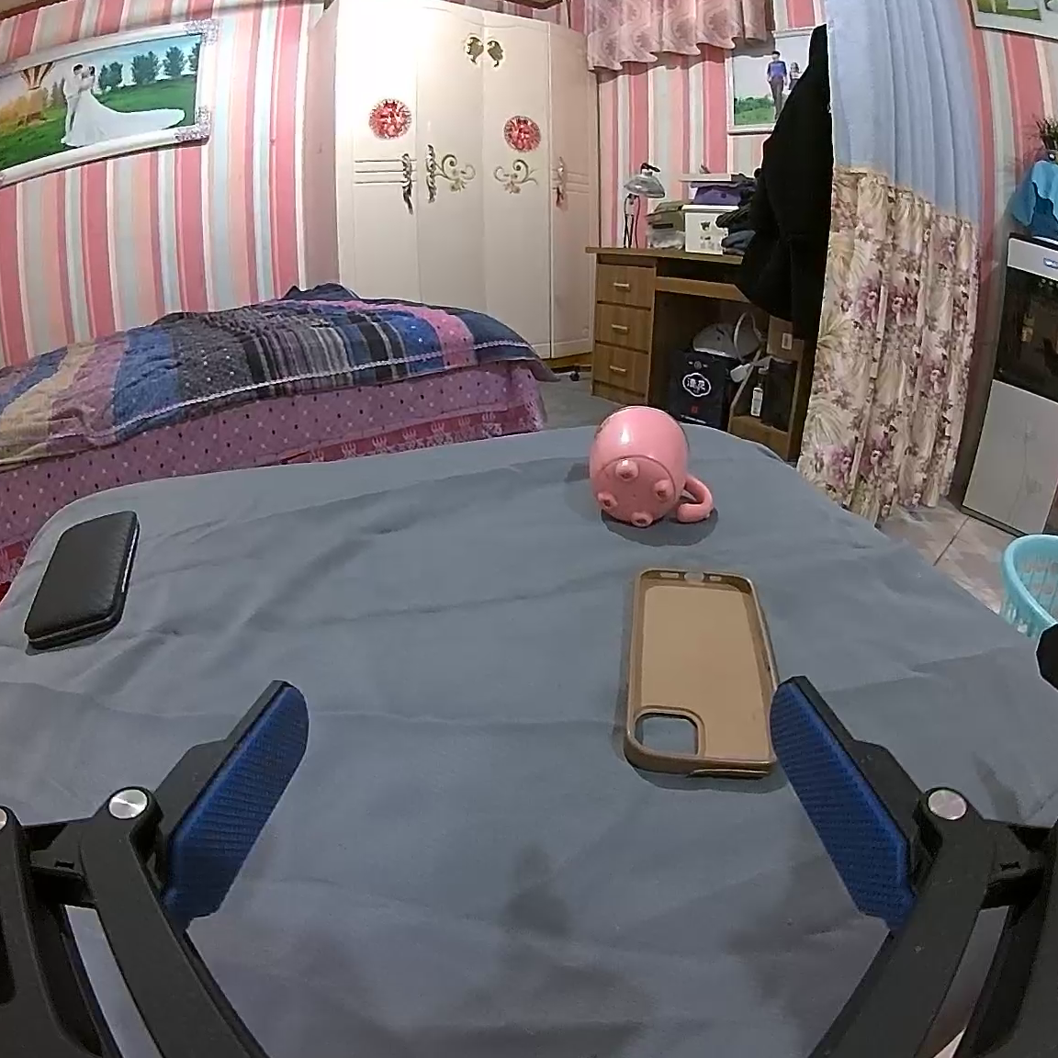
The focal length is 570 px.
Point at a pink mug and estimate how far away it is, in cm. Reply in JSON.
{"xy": [639, 450], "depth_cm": 40.2}
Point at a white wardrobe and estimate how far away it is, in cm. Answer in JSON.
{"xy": [451, 123], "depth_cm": 228.1}
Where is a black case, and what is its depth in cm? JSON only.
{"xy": [84, 587], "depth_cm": 30.5}
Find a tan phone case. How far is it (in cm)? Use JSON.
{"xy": [701, 662], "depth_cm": 28.5}
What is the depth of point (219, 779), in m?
0.071
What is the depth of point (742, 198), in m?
1.979
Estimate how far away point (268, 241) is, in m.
2.538
